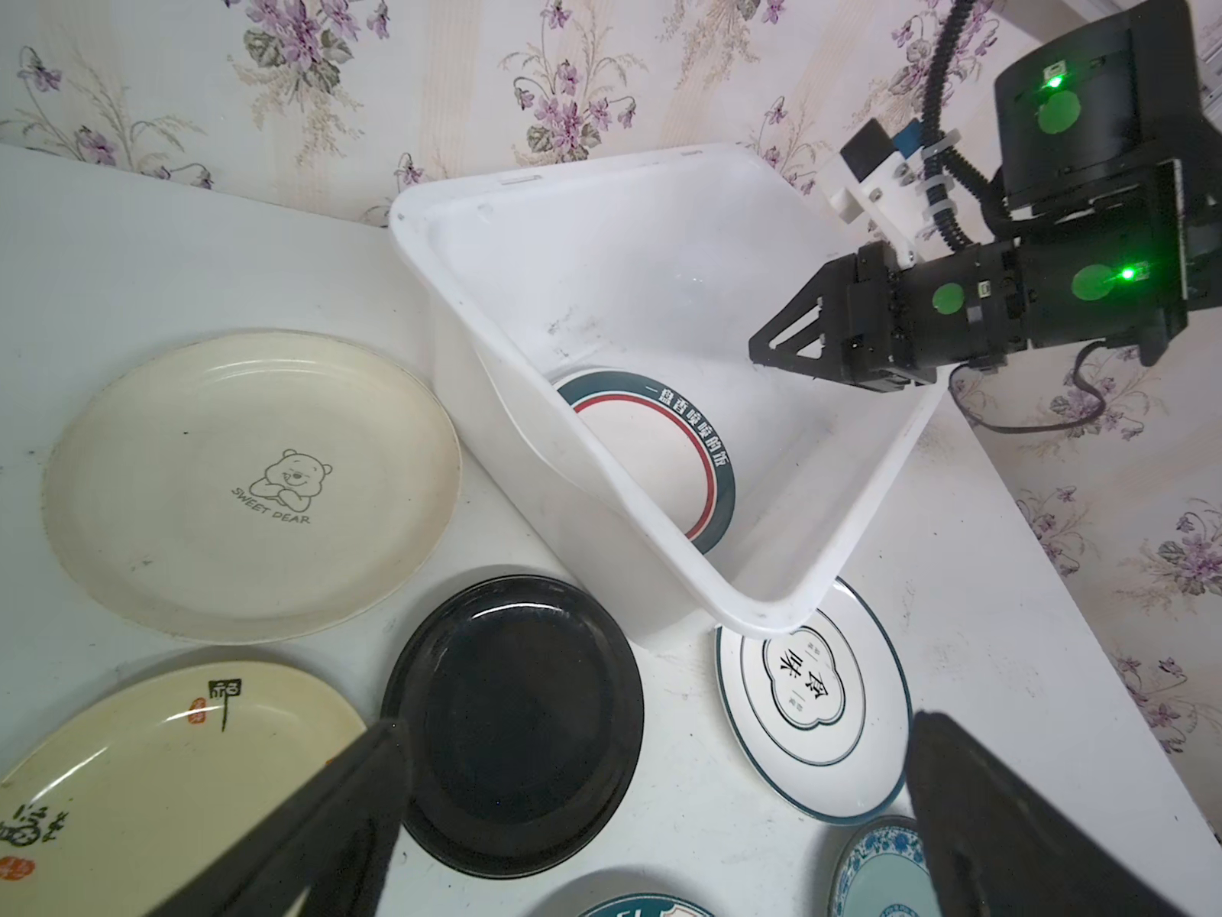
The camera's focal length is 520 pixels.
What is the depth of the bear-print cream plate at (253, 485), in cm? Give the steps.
Real span ≈ 18.9 cm
Opposite edges: (217, 338), (287, 638)
Span in pixels = √((287 − 217)² + (638 − 338)²) = 308 px
Distance = focal length × real span ÷ span in pixels = 520 × 18.9 ÷ 308 = 31.9 cm
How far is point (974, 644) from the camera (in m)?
0.52
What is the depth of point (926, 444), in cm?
67.5
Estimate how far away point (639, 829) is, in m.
0.31
